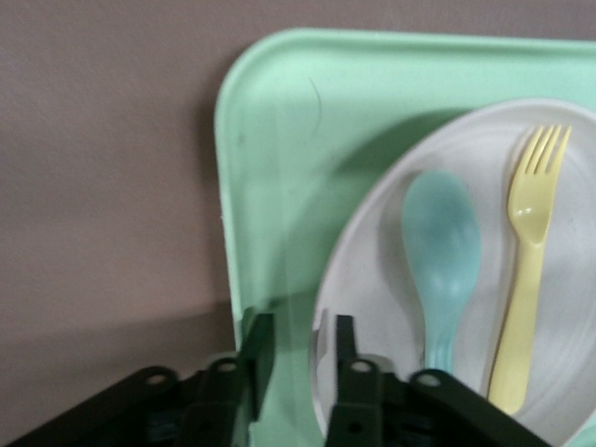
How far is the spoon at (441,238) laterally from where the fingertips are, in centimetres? 5.7 cm to the right
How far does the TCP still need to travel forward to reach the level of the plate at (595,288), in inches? about 1.9 in
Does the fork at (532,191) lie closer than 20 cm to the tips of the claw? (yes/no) yes
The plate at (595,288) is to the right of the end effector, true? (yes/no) yes
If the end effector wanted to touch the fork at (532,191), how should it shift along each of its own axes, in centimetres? 10.1 cm to the right, 6.8 cm up and 1.7 cm forward
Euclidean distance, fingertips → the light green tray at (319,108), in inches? about 4.0 in
